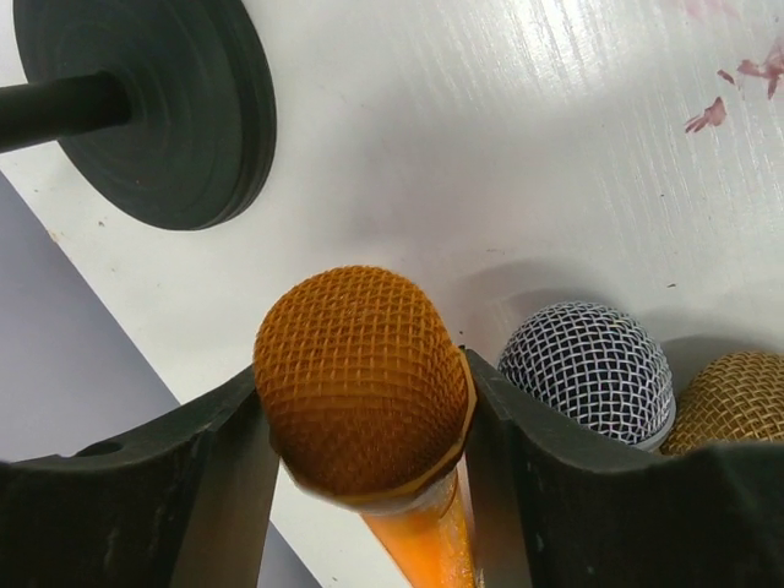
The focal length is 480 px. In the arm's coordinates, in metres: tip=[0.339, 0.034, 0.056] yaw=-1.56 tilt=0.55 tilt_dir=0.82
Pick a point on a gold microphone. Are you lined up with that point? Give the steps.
Gold microphone: at (735, 406)
Where the gripper would land: (424, 297)
Offset right in the picture ≈ 0.098 m
Offset up in the picture ≈ 0.004 m
Picture right, in the arm's axes = (cos(yaw), sin(yaw)) = (cos(-1.56), sin(-1.56)) = (0.011, -1.000)
Picture up, in the arm's axes = (-sin(yaw), cos(yaw)) = (1.000, 0.011)
Move = offset right × picture right + offset up × picture up = 0.098 × (0.011, -1.000) + 0.004 × (1.000, 0.011) = (0.005, -0.098) m
Goal = tip + move = (0.339, 0.034) + (0.005, -0.098) = (0.344, -0.064) m
Length of the move = √(0.005² + (-0.098)²) = 0.098 m
Lined up (within 0.02 m)? 0.098 ≥ 0.02, so no
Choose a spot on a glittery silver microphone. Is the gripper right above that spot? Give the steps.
Glittery silver microphone: at (588, 369)
Where the gripper would land: (424, 297)
Offset right in the picture ≈ 0.061 m
Offset up in the picture ≈ 0.012 m (measured in the arm's xy plane; from this camera angle, the point appears below the landing spot)
Picture right, in the arm's axes = (cos(yaw), sin(yaw)) = (cos(-1.56), sin(-1.56)) = (0.011, -1.000)
Picture up, in the arm's axes = (-sin(yaw), cos(yaw)) = (1.000, 0.011)
Move = offset right × picture right + offset up × picture up = 0.061 × (0.011, -1.000) + 0.012 × (1.000, 0.011) = (0.013, -0.061) m
Goal = tip + move = (0.339, 0.034) + (0.013, -0.061) = (0.352, -0.027) m
Length of the move = √(0.013² + (-0.061)²) = 0.062 m
Lined up (within 0.02 m)? 0.062 ≥ 0.02, so no
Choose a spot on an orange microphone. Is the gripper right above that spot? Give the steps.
Orange microphone: at (361, 381)
Where the gripper would land: (424, 297)
Offset right in the picture ≈ 0.018 m (measured in the arm's xy plane; from this camera angle, the point appears left of the landing spot)
Offset up in the picture ≈ 0.028 m (measured in the arm's xy plane; from this camera angle, the point appears below the landing spot)
Picture right, in the arm's axes = (cos(yaw), sin(yaw)) = (cos(-1.56), sin(-1.56)) = (0.011, -1.000)
Picture up, in the arm's axes = (-sin(yaw), cos(yaw)) = (1.000, 0.011)
Move = offset right × picture right + offset up × picture up = 0.018 × (0.011, -1.000) + 0.028 × (1.000, 0.011) = (0.028, -0.018) m
Goal = tip + move = (0.339, 0.034) + (0.028, -0.018) = (0.367, 0.016) m
Length of the move = √(0.028² + (-0.018)²) = 0.033 m
Lined up (within 0.02 m)? 0.033 ≥ 0.02, so no
